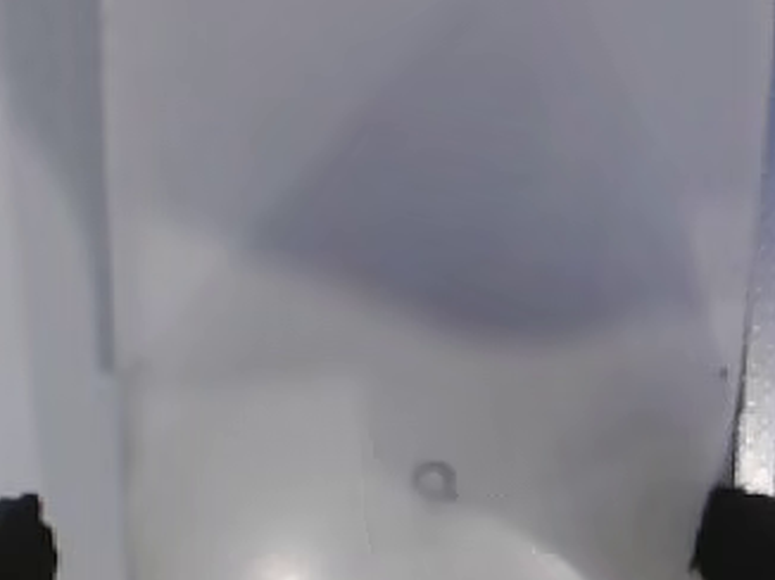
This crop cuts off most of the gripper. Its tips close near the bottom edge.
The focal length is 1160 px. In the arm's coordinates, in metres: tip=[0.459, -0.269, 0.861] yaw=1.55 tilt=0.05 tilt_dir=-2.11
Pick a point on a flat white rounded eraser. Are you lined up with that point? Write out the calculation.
Flat white rounded eraser: at (431, 391)
Going straight down, the gripper lands at: (375, 551)
Offset right in the picture ≈ 0.006 m
Offset up in the picture ≈ 0.018 m
Picture right, in the arm's axes = (cos(yaw), sin(yaw)) = (cos(1.55), sin(1.55)) = (0.021, 1.000)
Picture up, in the arm's axes = (-sin(yaw), cos(yaw)) = (-1.000, 0.021)
Move = offset right * picture right + offset up * picture up = 0.006 * (0.021, 1.000) + 0.018 * (-1.000, 0.021) = (-0.018, 0.006) m
Goal = tip + move = (0.459, -0.269) + (-0.018, 0.006) = (0.441, -0.263) m
Distance to move = sqrt((-0.018)^2 + 0.006^2) = 0.019 m
Lined up (within 0.02 m)? 0.019 < 0.02, so yes
